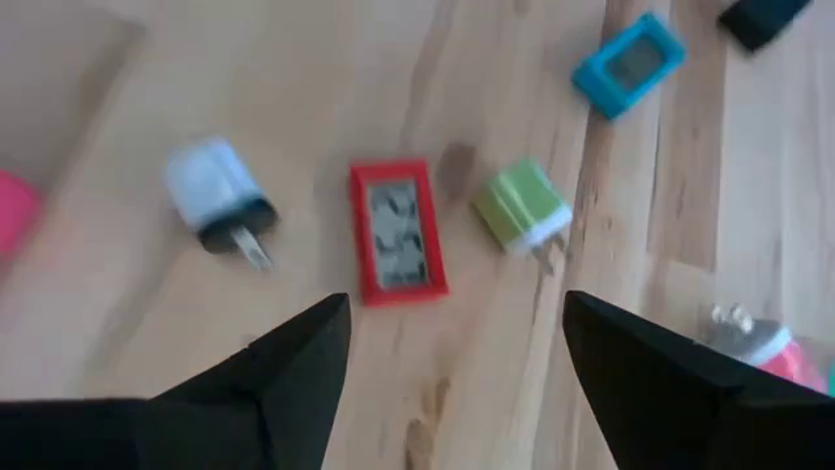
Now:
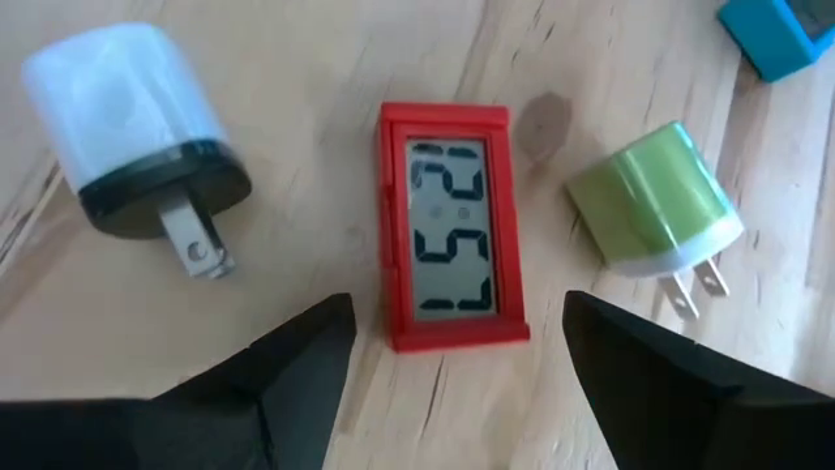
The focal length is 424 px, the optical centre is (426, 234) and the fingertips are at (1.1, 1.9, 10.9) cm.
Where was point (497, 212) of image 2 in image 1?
[424, 221]
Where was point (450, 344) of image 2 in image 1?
[402, 300]
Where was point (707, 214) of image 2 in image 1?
[551, 207]
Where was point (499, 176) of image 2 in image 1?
[423, 201]
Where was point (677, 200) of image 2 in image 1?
[535, 201]
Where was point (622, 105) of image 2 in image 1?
[509, 146]
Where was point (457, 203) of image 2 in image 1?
[400, 218]
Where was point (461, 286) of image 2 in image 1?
[406, 267]
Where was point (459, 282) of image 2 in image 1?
[404, 265]
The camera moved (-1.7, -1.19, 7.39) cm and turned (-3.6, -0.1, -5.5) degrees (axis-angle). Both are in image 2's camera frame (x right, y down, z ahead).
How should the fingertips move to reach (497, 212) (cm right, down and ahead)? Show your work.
Same point in image 1: (424, 221)
Lens distortion: small
Corrected for the turn = (424, 221) rotated by (3.6, 0.1, 5.5) degrees = (427, 194)
Parallax in x = 427 - 497 = -70 px
Pixels from centre = 427 - 426 = 1 px
Depth = (focal length × move right - pixels from centre × move ahead) / parallax = (424 × (-1.7) - 1 × 7.39) / (-70) = (-720.8 - 7.39) / (-70) = -728.19 / (-70) = 10.4 cm
Right of the camera = (x - centre x) × depth / focal length = (497 - 426) × 10.4 / 424 = 1.7 cm
Down from the camera = (y - centre y) × depth / focal length = (212 - 234) × 10.4 / 424 = -0.5 cm
Offset = (right, down, depth) - fingertips = (1.7, -0.5, 10.4) - (1.1, 1.9, 10.9) = (0.6, -2.4, -0.5) cm
Between the fingers? no
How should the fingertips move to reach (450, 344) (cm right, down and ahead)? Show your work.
Same point in image 1: (402, 300)
Lens distortion: small
Corrected for the turn = (402, 300) rotated by (3.6, 0.1, 5.5) degrees = (398, 270)
Parallax in y = 270 - 344 = -74 px
Pixels from centre = 270 - 234 = 36 px
Depth = (focal length × move down - pixels from centre × move ahead) / parallax = (424 × (-1.19) - 36 × 7.39) / (-74) = (-504.56 - 266.04) / (-74) = -770.6 / (-74) = 10.4 cm
Right of the camera = (x - centre x) × depth / focal length = (450 - 426) × 10.4 / 424 = 0.6 cm
Down from the camera = (y - centre y) × depth / focal length = (344 - 234) × 10.4 / 424 = 2.7 cm
Offset = (right, down, depth) - fingertips = (0.6, 2.7, 10.4) - (1.1, 1.9, 10.9) = (-0.5, 0.8, -0.5) cm
Between the fingers? yes
